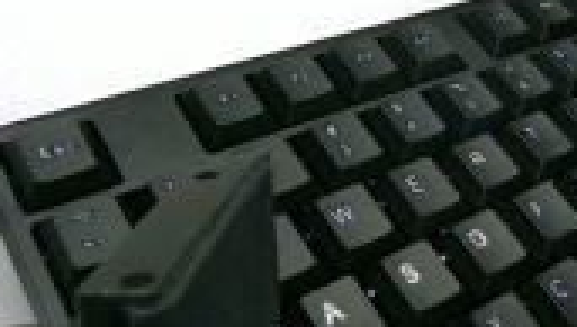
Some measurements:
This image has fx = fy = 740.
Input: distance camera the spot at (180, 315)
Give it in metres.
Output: 0.073
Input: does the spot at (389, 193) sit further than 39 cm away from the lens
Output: No.
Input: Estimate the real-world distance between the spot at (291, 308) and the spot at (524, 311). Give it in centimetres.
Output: 4.8
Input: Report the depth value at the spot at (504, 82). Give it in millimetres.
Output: 191
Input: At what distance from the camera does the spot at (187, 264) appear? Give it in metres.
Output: 0.077
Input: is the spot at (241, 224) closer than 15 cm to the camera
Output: Yes.
